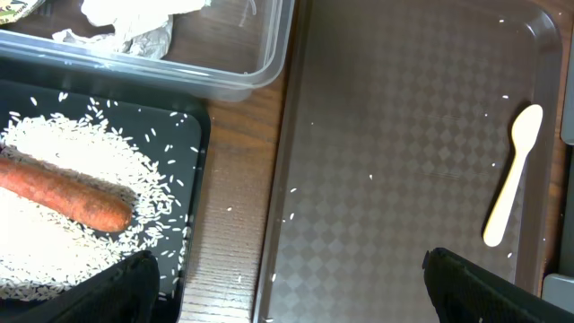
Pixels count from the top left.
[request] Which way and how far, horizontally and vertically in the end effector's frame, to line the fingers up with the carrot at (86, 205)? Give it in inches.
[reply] The in-plane displacement from the gripper axis to the carrot at (86, 205) amounts to 5.8 in to the left and 1.9 in down.
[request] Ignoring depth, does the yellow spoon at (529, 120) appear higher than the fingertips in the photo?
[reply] Yes.
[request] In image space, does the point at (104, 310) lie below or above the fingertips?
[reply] In the 2D image, the point at (104, 310) is below the fingertips.
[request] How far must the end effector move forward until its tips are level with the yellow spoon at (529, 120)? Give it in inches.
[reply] The approach depth from the fingertips to the yellow spoon at (529, 120) is about 9.2 in.
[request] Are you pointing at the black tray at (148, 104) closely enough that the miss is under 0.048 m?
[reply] No
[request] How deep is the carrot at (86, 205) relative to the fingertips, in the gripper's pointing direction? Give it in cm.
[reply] Measured along the approach axis, the fingertips are short of the carrot at (86, 205) by 10.5 cm.
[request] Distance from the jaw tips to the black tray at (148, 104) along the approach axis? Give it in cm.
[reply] The approach-axis offset between the TCP and the black tray at (148, 104) is 17.1 cm.
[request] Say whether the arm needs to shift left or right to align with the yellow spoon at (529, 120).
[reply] The lateral correction needed for the yellow spoon at (529, 120) is to the right.
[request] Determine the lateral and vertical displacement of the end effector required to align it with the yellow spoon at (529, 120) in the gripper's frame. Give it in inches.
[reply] The alignment correction needed for the yellow spoon at (529, 120) in the end effector's frame is 10.4 in to the right and 1.0 in down.
